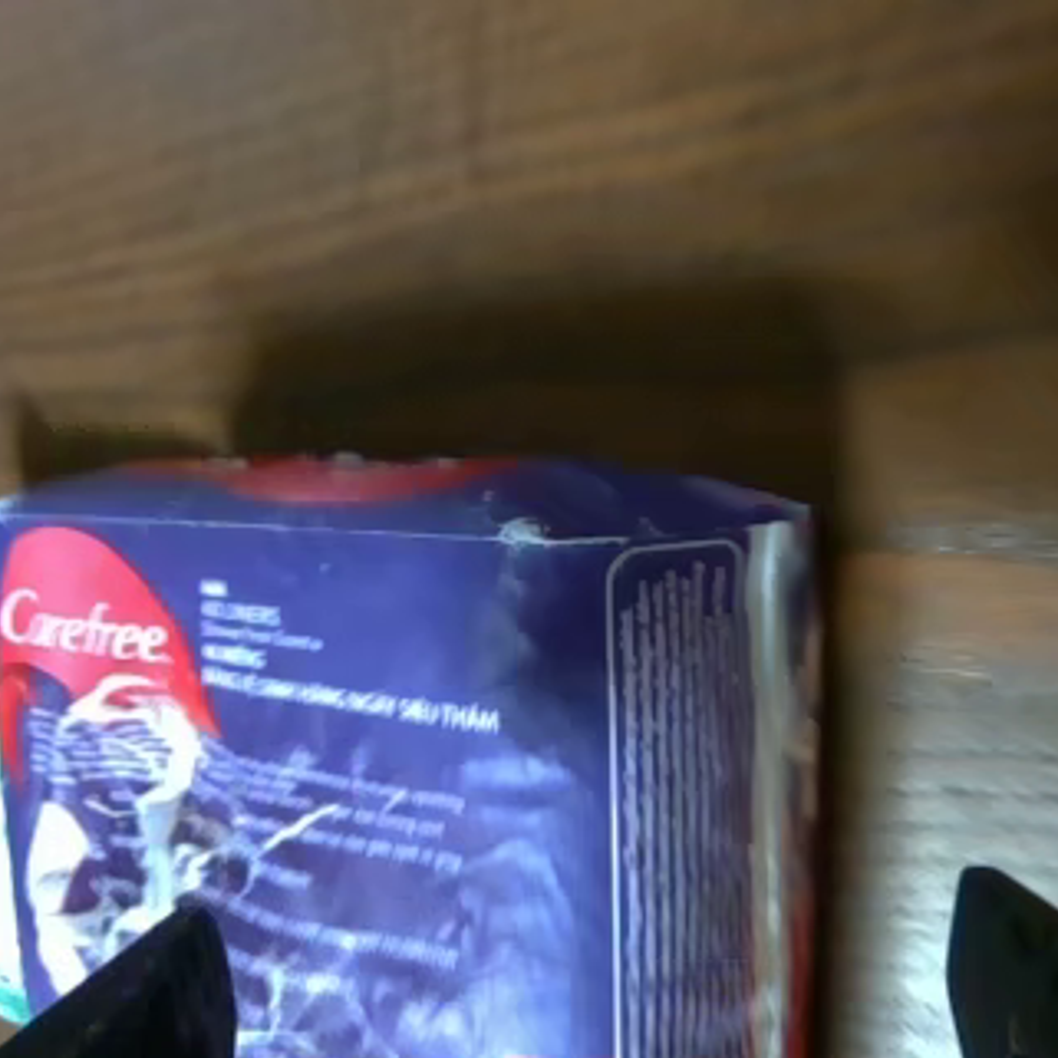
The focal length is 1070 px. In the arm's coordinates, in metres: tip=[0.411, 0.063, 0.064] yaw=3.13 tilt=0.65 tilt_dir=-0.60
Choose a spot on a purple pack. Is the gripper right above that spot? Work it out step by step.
Purple pack: pixel (407, 697)
Spot straight below the gripper: (731, 860)
Gap right in the image ≈ -0.029 m
Gap up in the image ≈ 0.021 m
Image right, in the arm's axes = (cos(yaw), sin(yaw)) = (cos(3.13), sin(3.13)) = (-1.000, 0.012)
Image up, in the arm's axes = (-sin(yaw), cos(yaw)) = (-0.012, -1.000)
Move = gap right * image right + gap up * image up = -0.029 * (-1.000, 0.012) + 0.021 * (-0.012, -1.000) = (0.029, -0.021) m
New position = tip + move = (0.411, 0.063) + (0.029, -0.021) = (0.440, 0.042) m
Distance to move = sqrt(0.029^2 + (-0.021)^2) = 0.036 m
Lined up (within 0.02 m)? 0.036 >= 0.02, so no
